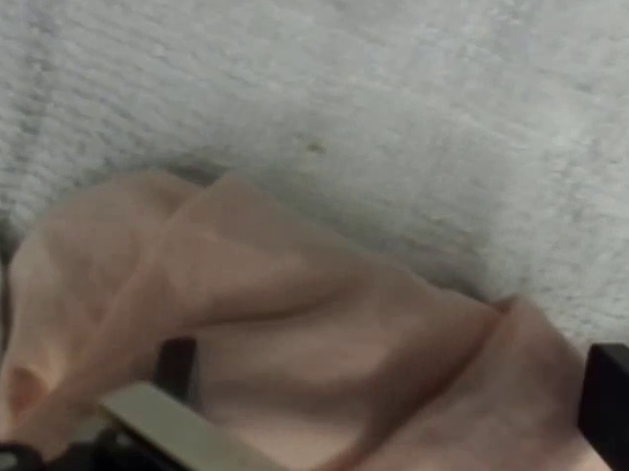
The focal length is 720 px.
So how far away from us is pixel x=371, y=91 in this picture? I'd estimate 18.2 centimetres.
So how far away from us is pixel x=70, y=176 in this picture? I'd estimate 18.9 centimetres.
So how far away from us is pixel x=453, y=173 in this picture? I'd estimate 18.8 centimetres.
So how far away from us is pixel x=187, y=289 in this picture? I'd estimate 16.3 centimetres.
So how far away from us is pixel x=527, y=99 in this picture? I'd estimate 18.4 centimetres.
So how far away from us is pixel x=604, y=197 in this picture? I'd estimate 19.1 centimetres.
